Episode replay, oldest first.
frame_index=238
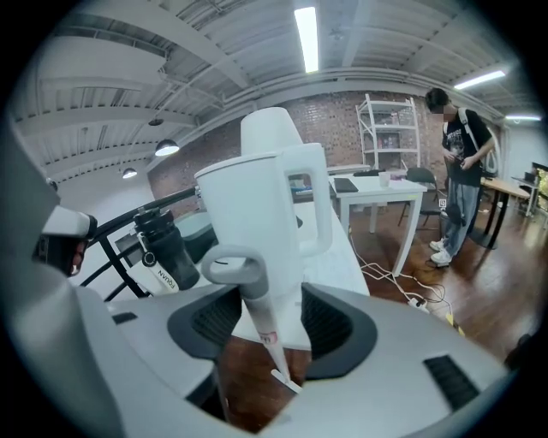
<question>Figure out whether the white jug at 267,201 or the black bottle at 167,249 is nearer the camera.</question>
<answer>white jug</answer>
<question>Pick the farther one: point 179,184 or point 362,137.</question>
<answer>point 179,184</answer>
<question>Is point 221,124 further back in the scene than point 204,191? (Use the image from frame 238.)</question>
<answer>Yes</answer>
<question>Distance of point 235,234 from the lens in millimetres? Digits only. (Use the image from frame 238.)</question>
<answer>154</answer>
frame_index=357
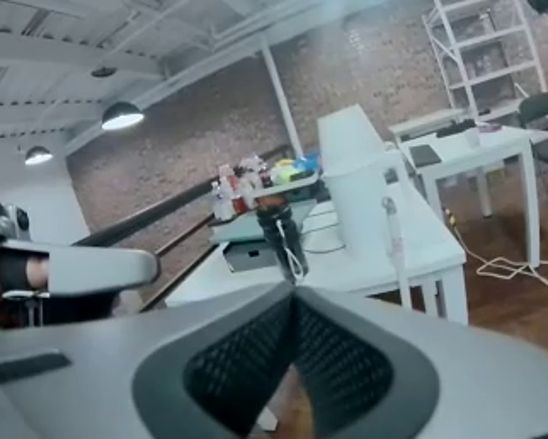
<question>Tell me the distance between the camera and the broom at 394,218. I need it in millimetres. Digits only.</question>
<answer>466</answer>
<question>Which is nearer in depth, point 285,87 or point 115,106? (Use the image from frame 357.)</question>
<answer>point 115,106</answer>
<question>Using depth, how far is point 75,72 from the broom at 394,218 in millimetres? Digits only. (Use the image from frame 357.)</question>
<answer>4483</answer>
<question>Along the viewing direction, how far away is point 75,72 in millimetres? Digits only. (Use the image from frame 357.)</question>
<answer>2869</answer>
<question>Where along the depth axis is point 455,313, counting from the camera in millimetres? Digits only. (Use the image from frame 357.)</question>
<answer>544</answer>
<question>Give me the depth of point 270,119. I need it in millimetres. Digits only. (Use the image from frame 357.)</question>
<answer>3390</answer>
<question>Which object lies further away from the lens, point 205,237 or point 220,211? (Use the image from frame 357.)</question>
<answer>point 205,237</answer>
